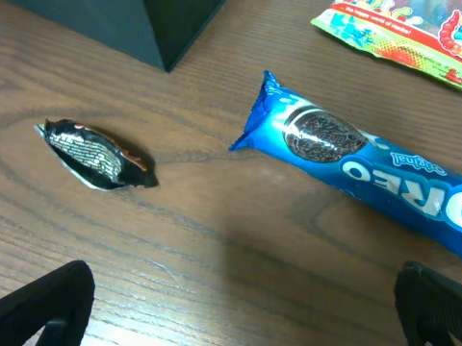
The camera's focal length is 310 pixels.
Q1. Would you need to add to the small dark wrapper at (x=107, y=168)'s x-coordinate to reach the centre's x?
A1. Yes.

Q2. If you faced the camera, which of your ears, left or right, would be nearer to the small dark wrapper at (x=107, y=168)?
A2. Right.

